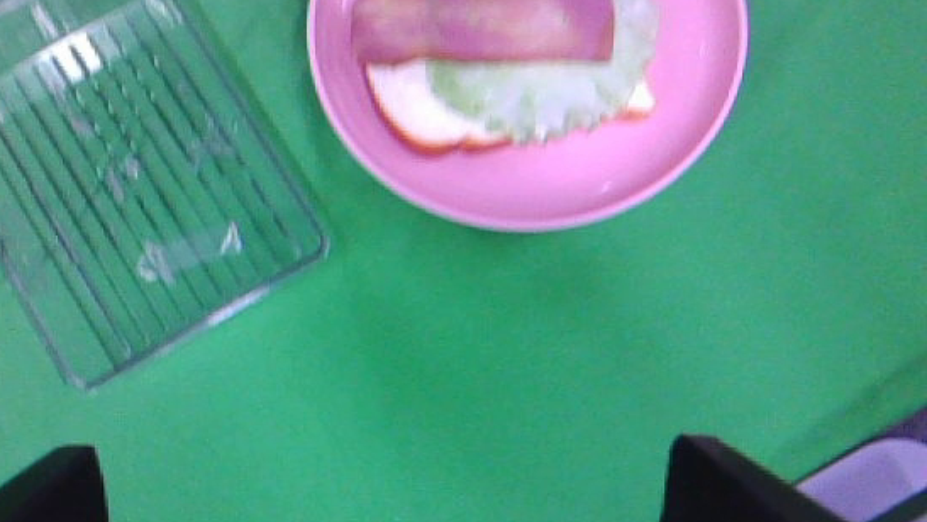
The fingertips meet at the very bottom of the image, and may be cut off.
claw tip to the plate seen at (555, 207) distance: 30.8 cm.
